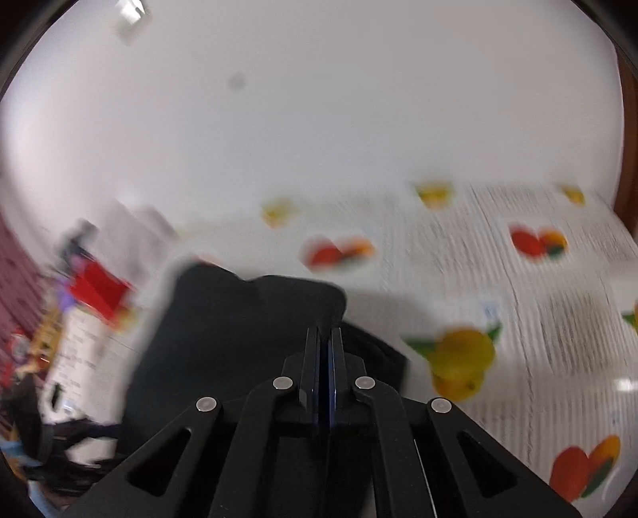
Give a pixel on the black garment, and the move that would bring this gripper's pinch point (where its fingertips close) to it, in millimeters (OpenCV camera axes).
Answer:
[223, 339], offset (-85, 21, 61)

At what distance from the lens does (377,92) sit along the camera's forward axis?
0.248 m

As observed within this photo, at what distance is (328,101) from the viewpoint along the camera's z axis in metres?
0.271

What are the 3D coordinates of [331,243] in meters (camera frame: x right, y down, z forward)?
(0.010, -0.033, 0.296)

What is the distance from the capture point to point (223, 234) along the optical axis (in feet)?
1.312

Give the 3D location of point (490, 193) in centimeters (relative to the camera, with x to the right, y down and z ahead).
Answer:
(23.5, -11.0, 27.5)

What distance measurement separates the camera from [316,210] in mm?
359

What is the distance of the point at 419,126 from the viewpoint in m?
0.267

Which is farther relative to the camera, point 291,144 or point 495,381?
point 291,144

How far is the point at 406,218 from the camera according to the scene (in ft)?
0.945

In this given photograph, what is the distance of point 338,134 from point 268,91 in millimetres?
121

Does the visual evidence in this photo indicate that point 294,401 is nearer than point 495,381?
Yes

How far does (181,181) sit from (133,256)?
253 mm

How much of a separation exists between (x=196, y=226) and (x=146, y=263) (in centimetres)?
19.6

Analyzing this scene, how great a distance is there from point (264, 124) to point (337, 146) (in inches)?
4.57

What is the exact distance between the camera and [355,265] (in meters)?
0.259

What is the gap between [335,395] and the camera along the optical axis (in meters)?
0.072
